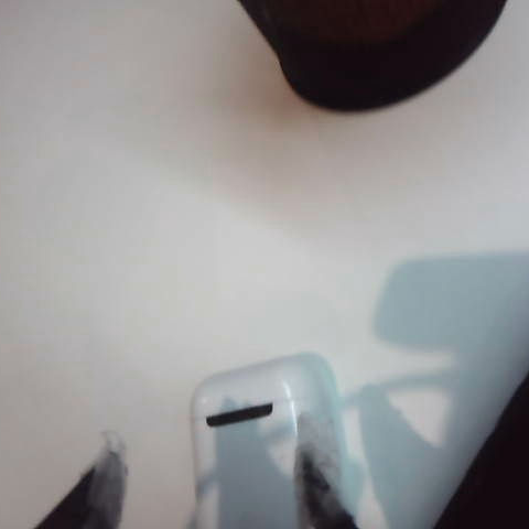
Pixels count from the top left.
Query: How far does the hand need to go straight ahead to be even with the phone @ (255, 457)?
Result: 24 millimeters.
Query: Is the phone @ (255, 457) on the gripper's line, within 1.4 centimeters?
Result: no
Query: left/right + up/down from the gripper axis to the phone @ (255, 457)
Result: 9 millimeters to the right, 32 millimeters down.
